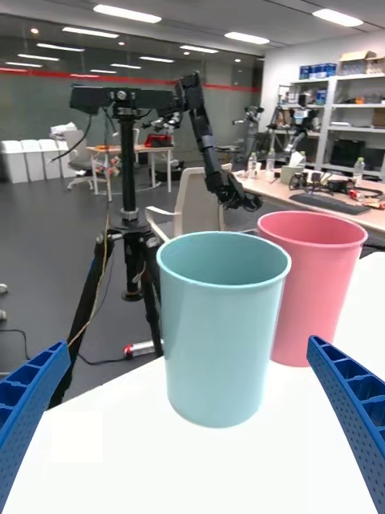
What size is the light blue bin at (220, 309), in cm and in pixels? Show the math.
Actual size ~ 26.5 cm
Edges: (224, 232), (224, 426)
Apparent size = 426 - 232 = 194 px
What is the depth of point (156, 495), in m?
0.341
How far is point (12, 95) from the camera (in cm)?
559.8
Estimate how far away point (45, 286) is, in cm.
243.7
